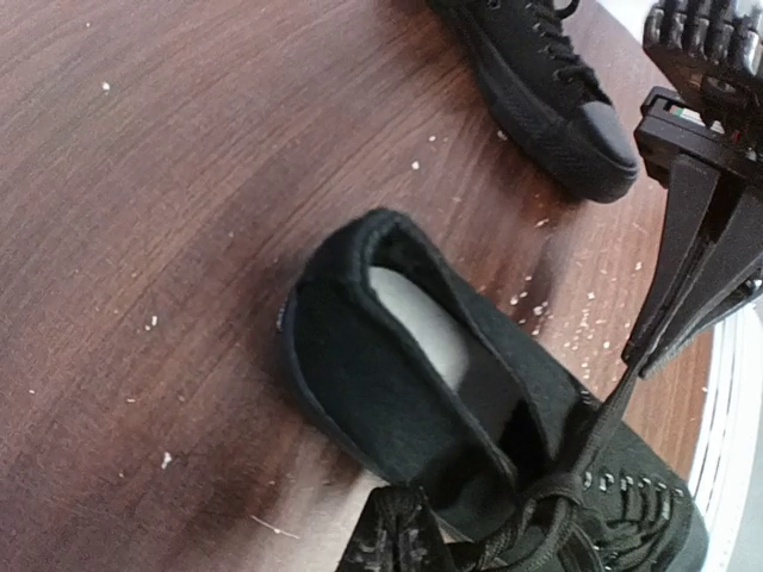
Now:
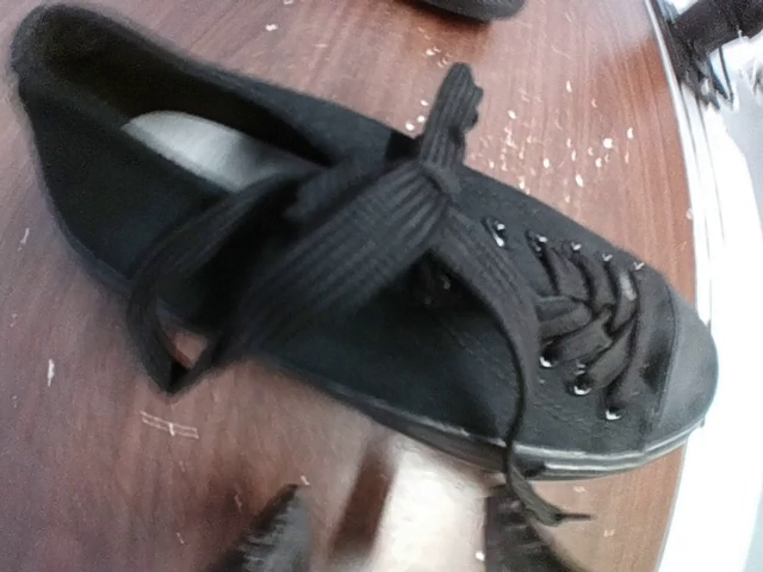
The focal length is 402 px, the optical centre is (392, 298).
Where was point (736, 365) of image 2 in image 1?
[710, 522]
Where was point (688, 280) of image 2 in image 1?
[689, 449]
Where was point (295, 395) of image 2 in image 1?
hidden
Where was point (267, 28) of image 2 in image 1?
[412, 165]
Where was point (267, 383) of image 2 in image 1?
hidden
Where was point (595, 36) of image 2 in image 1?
hidden
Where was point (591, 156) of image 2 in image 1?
hidden
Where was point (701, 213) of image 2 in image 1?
[715, 387]
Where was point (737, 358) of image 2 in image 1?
[713, 516]
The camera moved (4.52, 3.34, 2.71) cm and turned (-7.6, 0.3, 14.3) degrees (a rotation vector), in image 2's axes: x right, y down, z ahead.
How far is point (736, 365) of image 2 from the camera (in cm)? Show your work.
Match in image 1: (710, 522)
Lens distortion: too large to triangulate
Depth ≈ 20.5 cm
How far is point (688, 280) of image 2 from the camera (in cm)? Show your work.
Match in image 1: (689, 449)
Lens distortion: too large to triangulate
Depth ≈ 20.2 cm
